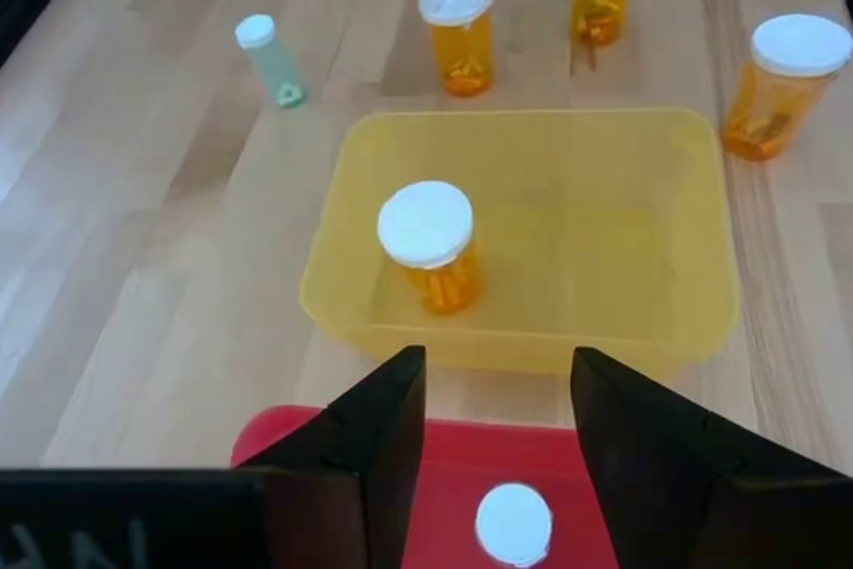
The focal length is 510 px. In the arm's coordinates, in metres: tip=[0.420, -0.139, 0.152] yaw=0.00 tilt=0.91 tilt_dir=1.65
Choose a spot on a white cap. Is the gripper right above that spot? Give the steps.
White cap: at (803, 45)
Spot straight below the gripper: (507, 475)
Gap right in the picture: about 0.161 m
Gap up in the picture: about 0.199 m
Picture right, in the arm's axes = (cos(yaw), sin(yaw)) = (cos(0.00), sin(0.00)) = (1.000, 0.000)
Picture up, in the arm's axes = (-sin(yaw), cos(yaw)) = (0.000, 1.000)
Move = gap right * picture right + gap up * picture up = 0.161 * (1.000, 0.000) + 0.199 * (0.000, 1.000) = (0.161, 0.199) m
Target = tip + move = (0.420, -0.139) + (0.161, 0.199) = (0.581, 0.060) m
Length of the move = sqrt(0.161^2 + 0.199^2) = 0.256 m
Lined up (within 0.02 m)? 0.256 >= 0.02, so no
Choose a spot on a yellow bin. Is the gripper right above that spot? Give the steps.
Yellow bin: at (593, 184)
Spot straight below the gripper: (507, 475)
Gap right in the picture: about 0.059 m
Gap up in the picture: about 0.168 m
Picture right, in the arm's axes = (cos(yaw), sin(yaw)) = (cos(0.00), sin(0.00)) = (1.000, 0.000)
Picture up, in the arm's axes = (-sin(yaw), cos(yaw)) = (0.000, 1.000)
Move = gap right * picture right + gap up * picture up = 0.059 * (1.000, 0.000) + 0.168 * (0.000, 1.000) = (0.059, 0.168) m
Target = tip + move = (0.420, -0.139) + (0.059, 0.168) = (0.479, 0.029) m
Length of the move = sqrt(0.059^2 + 0.168^2) = 0.178 m
Lined up (within 0.02 m)? 0.178 >= 0.02, so no
